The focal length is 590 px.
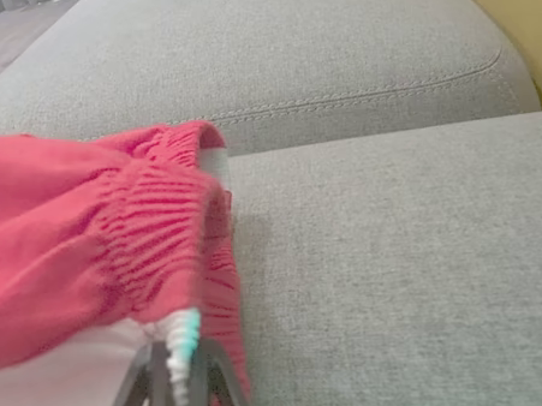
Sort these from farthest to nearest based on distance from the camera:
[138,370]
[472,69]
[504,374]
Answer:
1. [472,69]
2. [504,374]
3. [138,370]

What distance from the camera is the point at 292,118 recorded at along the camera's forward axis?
1.612 feet

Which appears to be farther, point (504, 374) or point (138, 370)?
point (504, 374)

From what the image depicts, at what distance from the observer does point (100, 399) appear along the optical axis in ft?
0.332

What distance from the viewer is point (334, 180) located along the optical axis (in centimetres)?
27.2

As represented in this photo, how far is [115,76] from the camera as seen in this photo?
0.556 m

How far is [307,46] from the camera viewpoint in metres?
0.535

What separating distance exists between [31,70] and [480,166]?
1.704ft

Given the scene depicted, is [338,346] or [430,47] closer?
[338,346]

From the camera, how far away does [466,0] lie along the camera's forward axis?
25.33 inches

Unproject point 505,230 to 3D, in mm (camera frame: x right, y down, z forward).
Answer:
(76, 10, 211)

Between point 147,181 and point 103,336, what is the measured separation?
31mm

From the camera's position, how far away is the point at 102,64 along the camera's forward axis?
58.2 centimetres

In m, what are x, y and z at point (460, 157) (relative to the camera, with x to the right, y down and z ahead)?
(0.079, -0.017, 0.274)

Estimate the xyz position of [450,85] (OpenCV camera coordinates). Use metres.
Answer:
(0.131, -0.084, 0.492)

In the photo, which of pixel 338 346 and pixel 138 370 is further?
pixel 338 346

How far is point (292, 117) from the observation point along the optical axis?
1.612ft

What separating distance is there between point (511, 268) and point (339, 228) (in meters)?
0.060

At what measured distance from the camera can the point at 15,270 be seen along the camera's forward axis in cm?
10.7

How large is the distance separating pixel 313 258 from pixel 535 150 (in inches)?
4.61

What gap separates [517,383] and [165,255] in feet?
0.322

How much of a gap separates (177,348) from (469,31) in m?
0.508

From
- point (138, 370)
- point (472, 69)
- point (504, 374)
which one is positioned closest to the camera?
point (138, 370)
